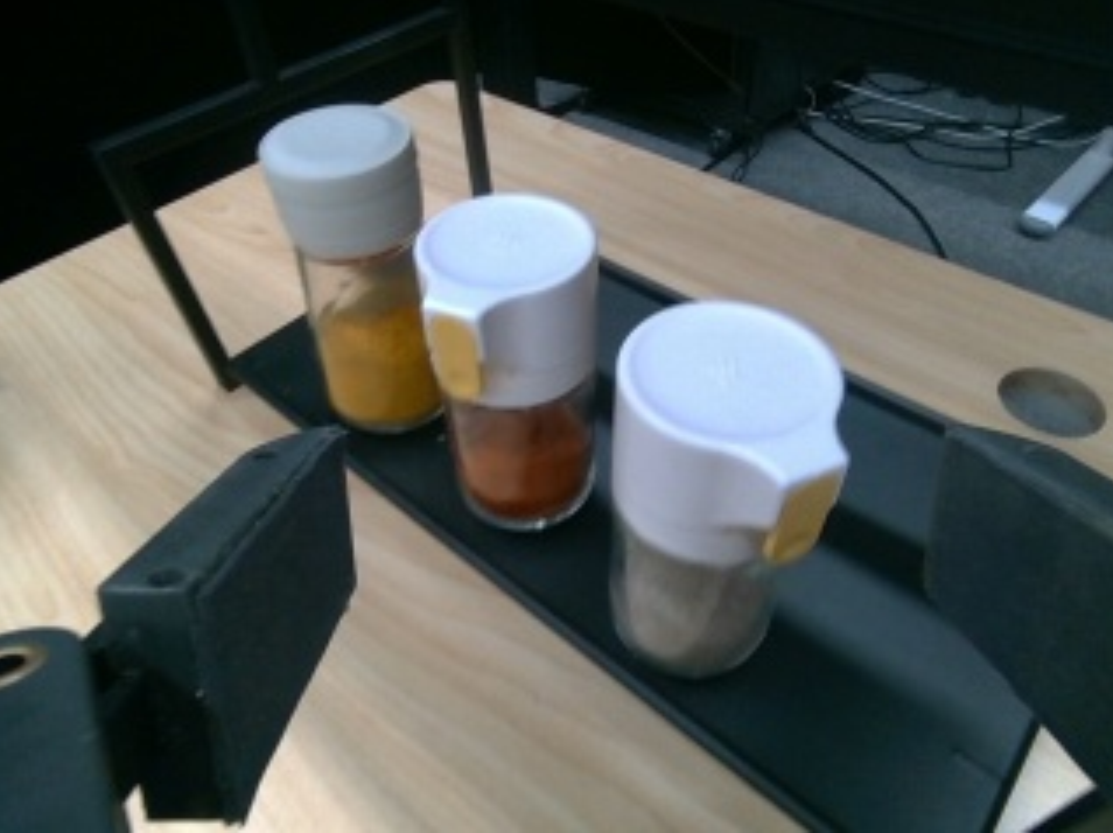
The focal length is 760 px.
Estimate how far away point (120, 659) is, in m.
0.065
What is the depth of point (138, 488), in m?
0.367
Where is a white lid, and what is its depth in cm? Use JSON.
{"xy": [337, 155], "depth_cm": 27.3}
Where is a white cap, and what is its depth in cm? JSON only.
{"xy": [729, 453], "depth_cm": 18.3}
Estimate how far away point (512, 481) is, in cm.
29.4
